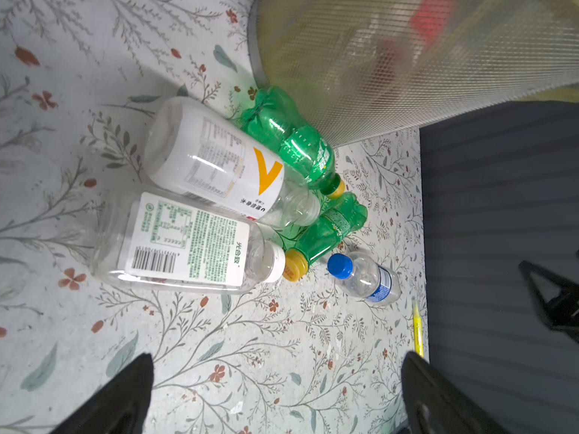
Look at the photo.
Which is horizontally closer to the image's right edge, the blue cap at (339, 262) or the white-labelled bottle at (205, 160)?
the blue cap
A vertical line sweeps across the photo from left to right. Which does it reach last, the blue cap at (339, 262) or the white-labelled bottle at (205, 160)?
the blue cap
If depth keying removed only the more distant of the blue cap at (339, 262) and the white-labelled bottle at (205, 160), would the white-labelled bottle at (205, 160) stay in the picture?
yes
To bring the camera into contact with one of the crushed green bottle at (344, 216) or the white-labelled bottle at (205, 160), which needs more travel?
the crushed green bottle
